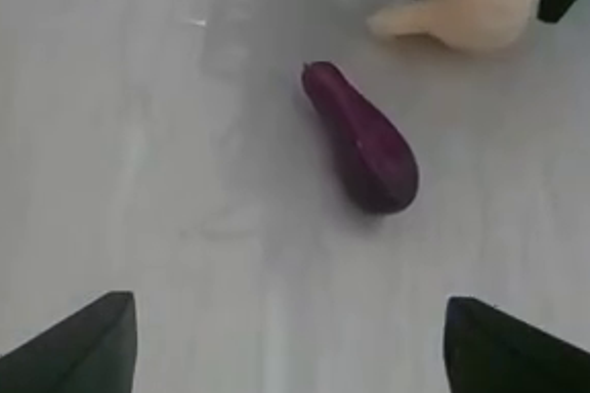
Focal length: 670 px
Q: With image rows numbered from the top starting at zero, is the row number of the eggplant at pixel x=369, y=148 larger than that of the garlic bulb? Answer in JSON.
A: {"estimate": "yes"}
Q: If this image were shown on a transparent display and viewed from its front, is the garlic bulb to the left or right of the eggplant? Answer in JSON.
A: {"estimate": "right"}
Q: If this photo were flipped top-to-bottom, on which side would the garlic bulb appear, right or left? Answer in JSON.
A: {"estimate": "right"}
